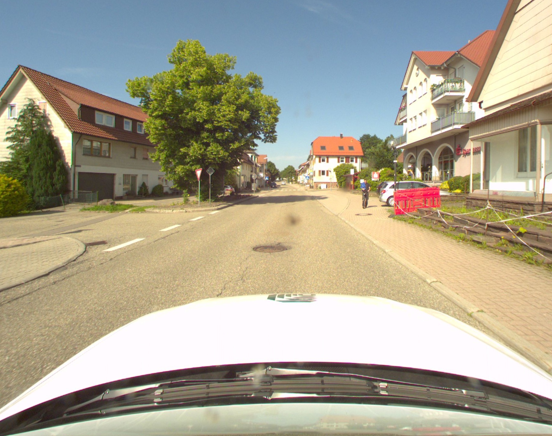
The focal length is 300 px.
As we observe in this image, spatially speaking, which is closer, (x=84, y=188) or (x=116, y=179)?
(x=84, y=188)

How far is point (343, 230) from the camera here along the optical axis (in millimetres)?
9805

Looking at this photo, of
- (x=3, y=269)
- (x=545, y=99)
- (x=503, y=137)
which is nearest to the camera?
(x=3, y=269)

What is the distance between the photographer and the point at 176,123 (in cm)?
2009

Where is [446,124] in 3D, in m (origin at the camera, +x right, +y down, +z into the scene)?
(13.50, -7.27, 22.23)

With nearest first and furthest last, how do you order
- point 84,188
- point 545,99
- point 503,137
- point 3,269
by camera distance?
1. point 3,269
2. point 545,99
3. point 503,137
4. point 84,188

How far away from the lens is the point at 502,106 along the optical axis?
978 cm

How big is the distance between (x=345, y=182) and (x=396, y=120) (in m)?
13.5

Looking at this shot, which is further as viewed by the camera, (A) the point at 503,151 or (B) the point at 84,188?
(B) the point at 84,188

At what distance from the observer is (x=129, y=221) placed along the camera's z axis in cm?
1478

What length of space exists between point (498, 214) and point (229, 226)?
876 cm

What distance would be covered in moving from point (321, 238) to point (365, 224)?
314 cm

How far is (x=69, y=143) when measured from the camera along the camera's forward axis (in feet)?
77.3

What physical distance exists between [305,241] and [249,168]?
6143 centimetres

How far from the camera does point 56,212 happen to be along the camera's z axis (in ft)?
66.1

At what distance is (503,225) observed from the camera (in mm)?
6046

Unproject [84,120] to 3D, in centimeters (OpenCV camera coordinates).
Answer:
(-1611, -816, 2482)

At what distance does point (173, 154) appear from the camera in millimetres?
21903

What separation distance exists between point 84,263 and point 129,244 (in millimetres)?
1829

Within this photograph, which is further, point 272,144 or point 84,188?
point 84,188

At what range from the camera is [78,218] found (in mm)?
17258

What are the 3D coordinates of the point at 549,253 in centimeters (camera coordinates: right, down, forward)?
(471, 61, 503)

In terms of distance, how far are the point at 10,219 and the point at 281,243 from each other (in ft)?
57.1
